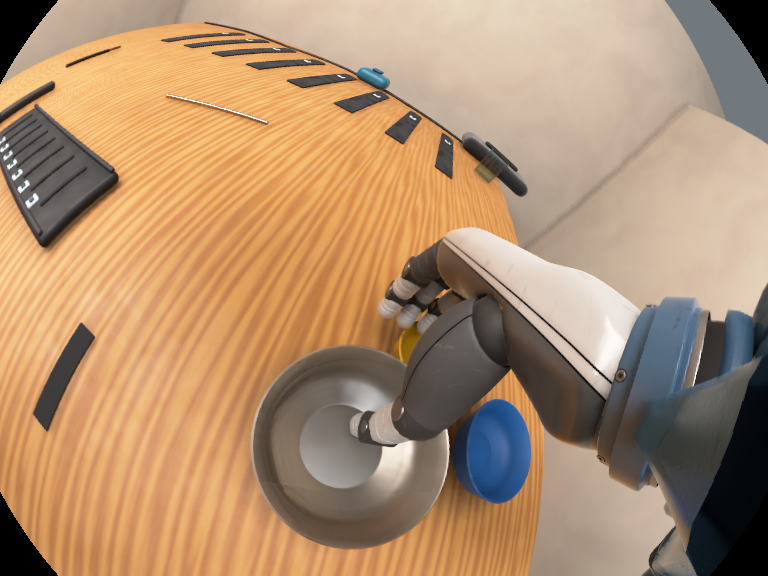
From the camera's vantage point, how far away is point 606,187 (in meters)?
1.185

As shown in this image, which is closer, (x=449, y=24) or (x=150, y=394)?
(x=150, y=394)

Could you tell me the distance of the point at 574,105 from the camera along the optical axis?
97.3 cm

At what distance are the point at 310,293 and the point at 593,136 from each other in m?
1.829

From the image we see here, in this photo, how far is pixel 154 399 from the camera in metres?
0.143

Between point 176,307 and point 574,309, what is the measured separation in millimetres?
284

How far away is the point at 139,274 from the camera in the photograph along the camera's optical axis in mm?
180

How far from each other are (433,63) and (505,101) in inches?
18.12

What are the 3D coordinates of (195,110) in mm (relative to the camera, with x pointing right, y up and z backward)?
(-361, 340, -327)

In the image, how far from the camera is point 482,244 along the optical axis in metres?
0.123

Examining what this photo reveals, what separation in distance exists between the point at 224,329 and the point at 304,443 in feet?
0.413

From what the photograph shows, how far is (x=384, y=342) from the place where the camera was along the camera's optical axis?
300 mm

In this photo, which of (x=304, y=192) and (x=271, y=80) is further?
(x=271, y=80)

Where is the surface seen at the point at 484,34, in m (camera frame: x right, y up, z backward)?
(0.539, 1.360, -0.857)

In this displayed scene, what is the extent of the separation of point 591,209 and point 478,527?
1.802 metres

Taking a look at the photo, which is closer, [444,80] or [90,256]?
[90,256]

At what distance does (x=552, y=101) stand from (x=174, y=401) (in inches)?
72.62

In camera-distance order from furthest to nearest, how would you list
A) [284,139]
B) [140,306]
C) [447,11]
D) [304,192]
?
[447,11] > [284,139] > [304,192] > [140,306]

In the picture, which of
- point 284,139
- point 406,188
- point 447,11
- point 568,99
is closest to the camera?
point 284,139

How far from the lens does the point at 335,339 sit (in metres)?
0.269

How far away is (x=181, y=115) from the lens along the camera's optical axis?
0.303 metres

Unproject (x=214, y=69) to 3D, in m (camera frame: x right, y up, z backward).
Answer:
(-0.474, 0.611, -0.438)

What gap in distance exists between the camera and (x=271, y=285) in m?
0.261
